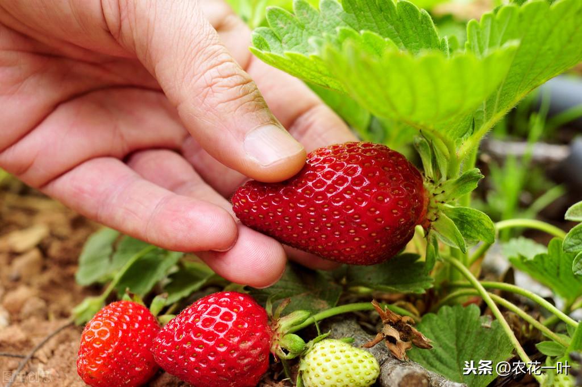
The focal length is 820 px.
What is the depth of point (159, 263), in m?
0.312
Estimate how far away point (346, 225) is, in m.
0.245
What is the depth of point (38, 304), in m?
0.332
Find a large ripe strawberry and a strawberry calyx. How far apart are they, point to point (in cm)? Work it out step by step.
Large ripe strawberry: at (340, 203), depth ~ 24.4 cm
Strawberry calyx: at (283, 330), depth ~ 24.9 cm
Offset across the image ~ 4.2 cm
Depth offset = 24.9 - 24.4 = 0.5 cm
Total distance = sqrt(offset across the image**2 + depth offset**2) = sqrt(4.2**2 + 0.5**2) = 4.2 cm
